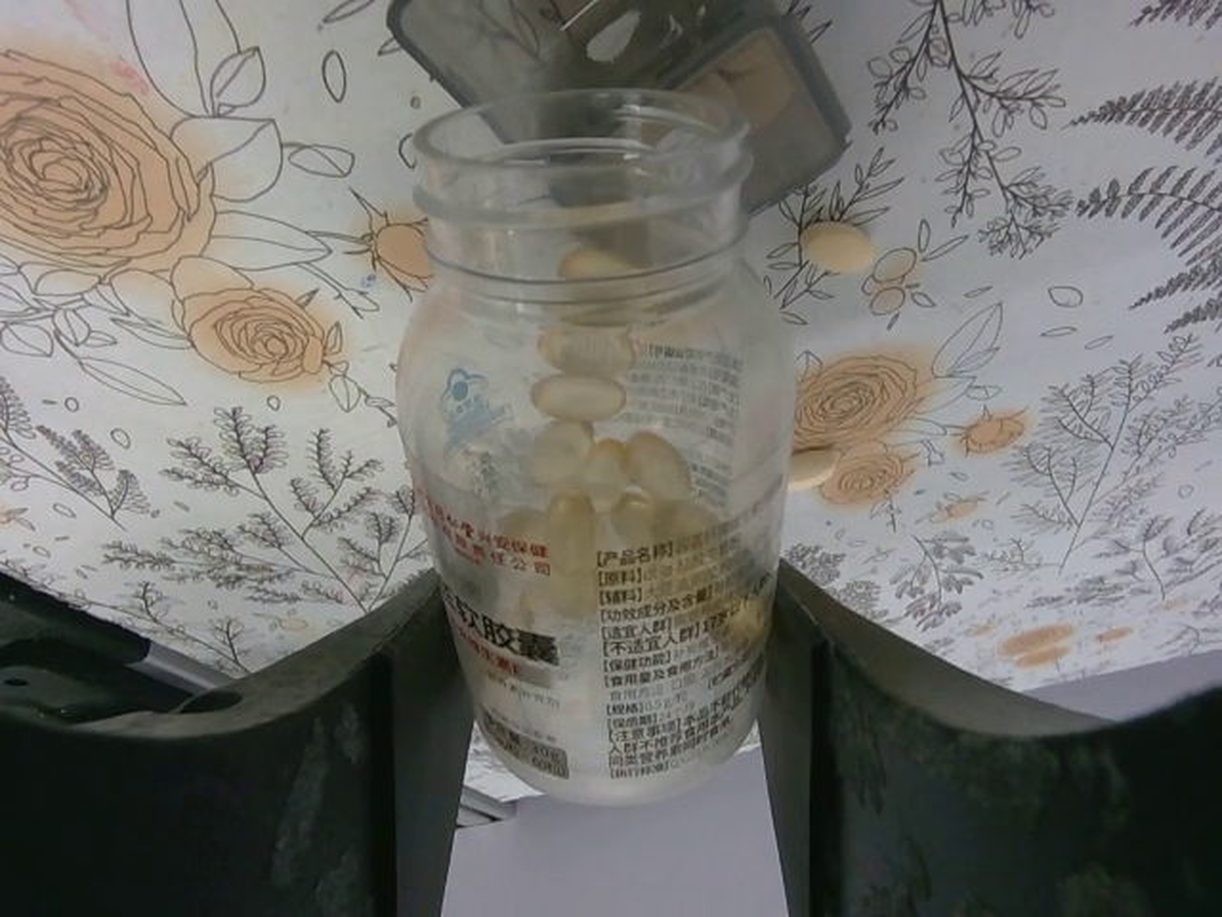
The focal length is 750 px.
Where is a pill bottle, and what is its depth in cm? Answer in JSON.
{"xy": [596, 383], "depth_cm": 7.4}
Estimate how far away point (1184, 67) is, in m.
0.13
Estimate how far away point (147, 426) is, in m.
0.17
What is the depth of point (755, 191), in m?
0.11
